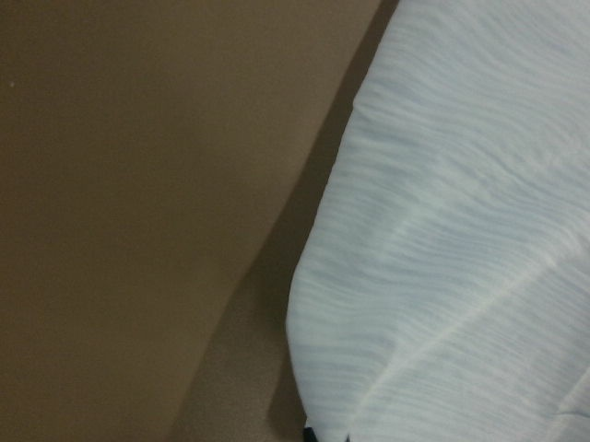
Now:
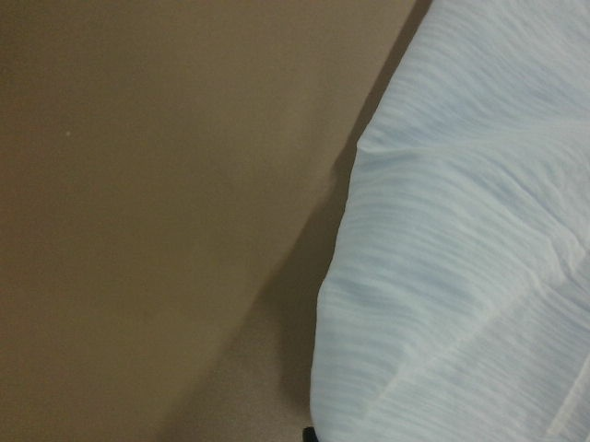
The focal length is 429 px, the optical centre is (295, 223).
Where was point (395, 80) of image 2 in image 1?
[395, 27]
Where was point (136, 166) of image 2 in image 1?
[102, 125]
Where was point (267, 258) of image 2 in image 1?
[253, 229]
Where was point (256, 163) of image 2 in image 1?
[238, 122]
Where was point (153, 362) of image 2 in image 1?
[128, 346]
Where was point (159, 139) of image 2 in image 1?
[127, 95]
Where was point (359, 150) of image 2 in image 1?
[354, 110]
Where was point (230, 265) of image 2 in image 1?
[212, 237]
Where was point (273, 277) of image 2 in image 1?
[260, 250]
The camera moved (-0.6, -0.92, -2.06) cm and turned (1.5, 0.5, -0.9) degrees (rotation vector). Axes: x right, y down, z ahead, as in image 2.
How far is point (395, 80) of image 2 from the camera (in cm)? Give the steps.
Same point in image 1: (395, 27)
Lens distortion: small
With the camera's turn undone = (395, 27) rotated by (-1.5, -0.5, 0.9) degrees = (393, 42)
Shift in y = 42 - 80 = -38 px
Pixels from centre = 42 - 223 = -181 px
Depth = (focal length * move down - pixels from centre * move ahead) / shift = (429 * (-0.92) - (-181) * (-2.06)) / (-38) = (-394.68 - 372.86) / (-38) = -767.54 / (-38) = 20.2 cm
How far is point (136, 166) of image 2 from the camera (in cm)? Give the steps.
Same point in image 1: (102, 125)
Lens distortion: small
With the camera's turn undone = (102, 125) rotated by (-1.5, -0.5, 0.9) degrees = (100, 133)
Shift in x = 100 - 136 = -36 px
Pixels from centre = 100 - 295 = -195 px
Depth = (focal length * move right - pixels from centre * move ahead) / shift = (429 * (-0.6) - (-195) * (-2.06)) / (-36) = (-257.4 - 401.7) / (-36) = -659.1 / (-36) = 18.3 cm
